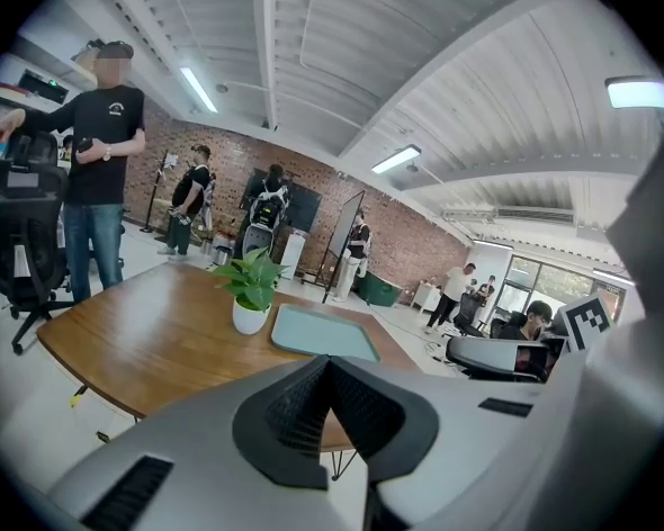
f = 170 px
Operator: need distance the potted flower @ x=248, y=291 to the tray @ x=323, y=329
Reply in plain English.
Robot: It comes to 0.34 metres.
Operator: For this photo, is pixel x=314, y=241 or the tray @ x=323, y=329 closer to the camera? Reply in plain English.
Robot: Should be the tray @ x=323, y=329.
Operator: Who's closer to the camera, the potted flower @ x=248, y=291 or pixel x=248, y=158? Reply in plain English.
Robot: The closer one is the potted flower @ x=248, y=291.
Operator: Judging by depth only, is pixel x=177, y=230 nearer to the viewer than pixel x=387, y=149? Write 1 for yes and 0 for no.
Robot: 1
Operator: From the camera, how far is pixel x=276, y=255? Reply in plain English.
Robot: About 3.32 metres.
